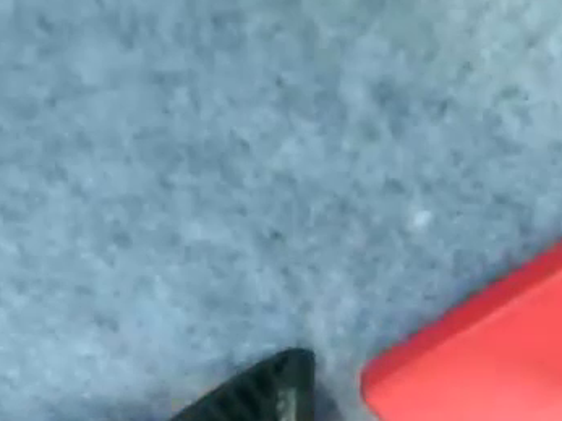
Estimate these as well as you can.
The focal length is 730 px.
### distance camera the spot at pixel (277, 153)
[inches] Roughly is fine. Answer in a sentence.
The distance from the camera to the spot at pixel (277, 153) comes out to 4 inches.

### What's the z-distance of the spot at pixel (405, 250) from the camera? [inches] Roughly is fine. Use a full sentence.
Along the camera's viewing axis, the spot at pixel (405, 250) is 4 inches out.

### Along the viewing direction, how far away is the spot at pixel (285, 44)? [inches] Roughly is fine. Use a full sentence.
The distance from the camera to the spot at pixel (285, 44) is 4 inches.

### Estimate depth: the spot at pixel (331, 57). [inches] Roughly is fine. Answer in a sentence.
The distance from the camera to the spot at pixel (331, 57) comes out to 4 inches.

### Q: distance between the spot at pixel (212, 221) and the spot at pixel (331, 57)? [inches] Roughly is fine. Use a full sentence.
Measured in 3D, the distance from the spot at pixel (212, 221) to the spot at pixel (331, 57) is 1 inch.

